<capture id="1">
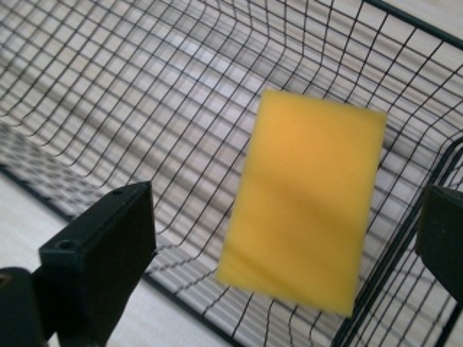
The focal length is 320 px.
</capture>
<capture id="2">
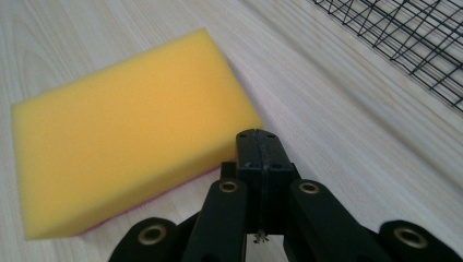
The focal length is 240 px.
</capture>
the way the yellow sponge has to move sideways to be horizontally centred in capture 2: right.
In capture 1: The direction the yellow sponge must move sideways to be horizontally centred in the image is left.
